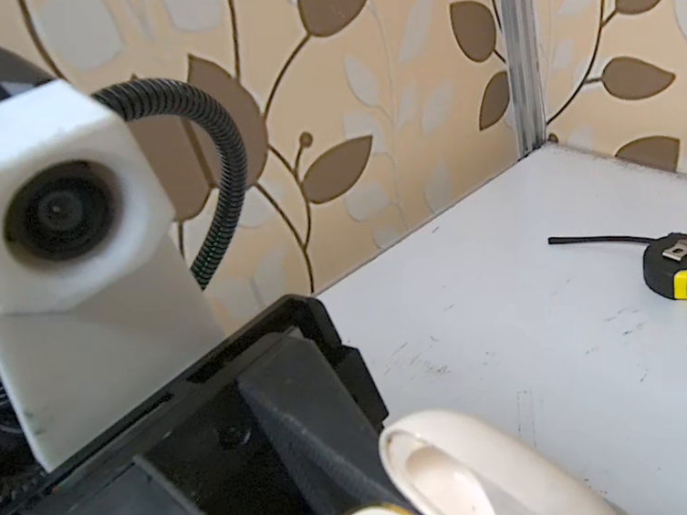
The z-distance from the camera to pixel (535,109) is 36 in.
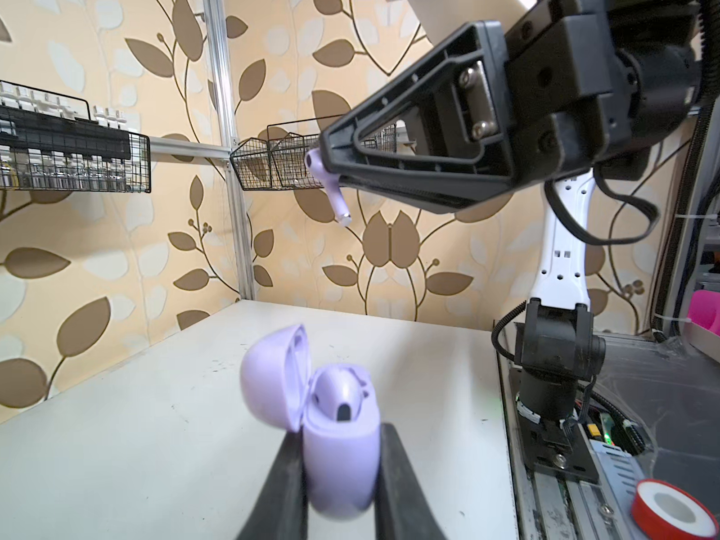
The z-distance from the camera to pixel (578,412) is 16 in.
